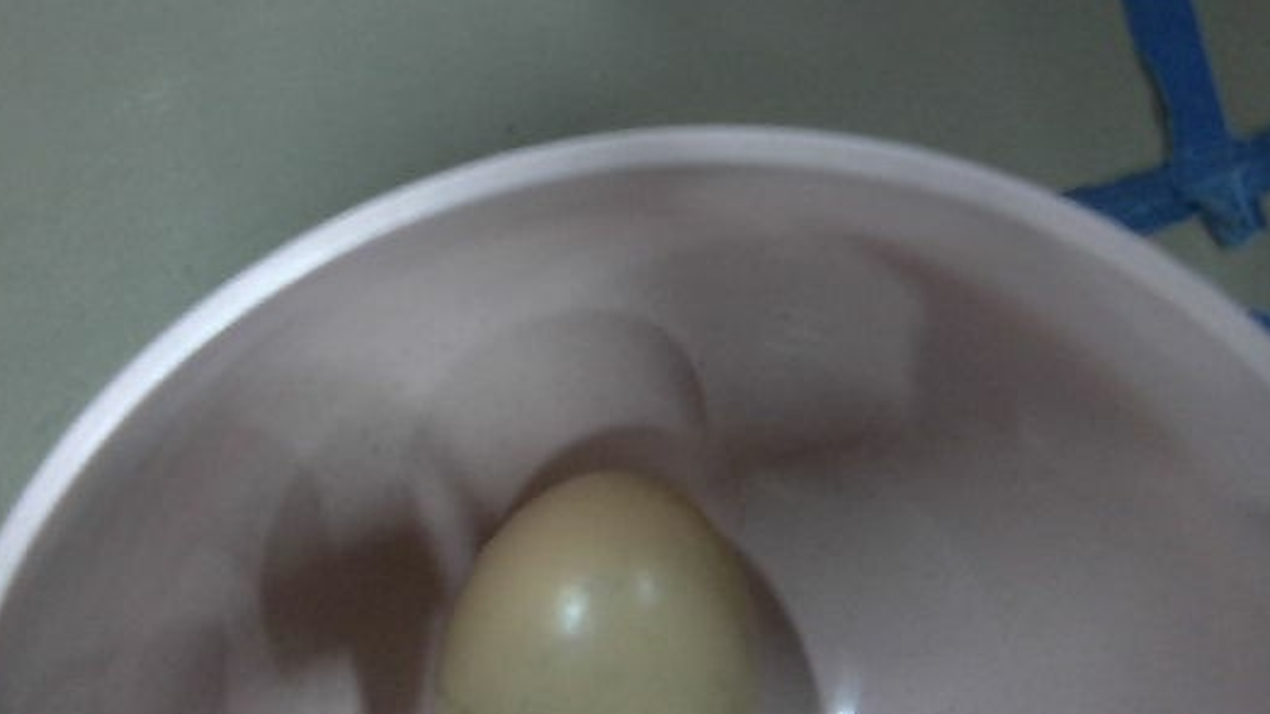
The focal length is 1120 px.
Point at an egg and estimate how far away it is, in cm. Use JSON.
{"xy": [598, 659], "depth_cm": 14.1}
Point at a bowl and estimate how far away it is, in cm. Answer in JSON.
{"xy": [1030, 494], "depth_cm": 16.7}
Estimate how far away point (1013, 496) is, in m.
0.167
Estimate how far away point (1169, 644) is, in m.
0.170
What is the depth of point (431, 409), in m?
0.164
